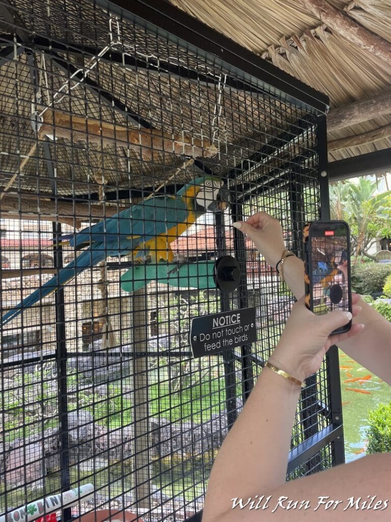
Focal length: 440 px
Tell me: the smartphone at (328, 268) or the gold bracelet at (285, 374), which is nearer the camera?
gold bracelet
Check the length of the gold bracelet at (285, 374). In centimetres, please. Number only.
5.4
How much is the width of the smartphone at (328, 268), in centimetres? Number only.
6.4
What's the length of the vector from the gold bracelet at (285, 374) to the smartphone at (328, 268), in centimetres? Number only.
19.0
